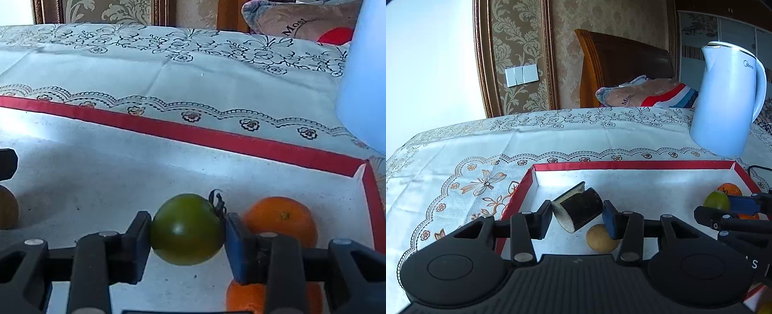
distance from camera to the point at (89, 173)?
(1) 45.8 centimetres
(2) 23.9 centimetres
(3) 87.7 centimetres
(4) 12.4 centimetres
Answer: (2) 23.9 centimetres
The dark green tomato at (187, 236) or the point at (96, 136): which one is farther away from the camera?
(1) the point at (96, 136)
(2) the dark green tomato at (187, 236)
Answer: (1) the point at (96, 136)
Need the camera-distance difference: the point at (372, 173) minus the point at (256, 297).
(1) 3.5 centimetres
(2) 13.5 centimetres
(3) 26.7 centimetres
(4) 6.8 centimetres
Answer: (4) 6.8 centimetres
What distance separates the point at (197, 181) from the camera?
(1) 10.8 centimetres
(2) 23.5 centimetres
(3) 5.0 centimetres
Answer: (2) 23.5 centimetres
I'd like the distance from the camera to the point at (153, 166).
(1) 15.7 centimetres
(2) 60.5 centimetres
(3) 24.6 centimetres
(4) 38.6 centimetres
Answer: (3) 24.6 centimetres
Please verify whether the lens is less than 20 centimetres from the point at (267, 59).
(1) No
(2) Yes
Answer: (1) No
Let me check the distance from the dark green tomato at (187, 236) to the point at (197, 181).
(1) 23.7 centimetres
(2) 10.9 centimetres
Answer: (2) 10.9 centimetres
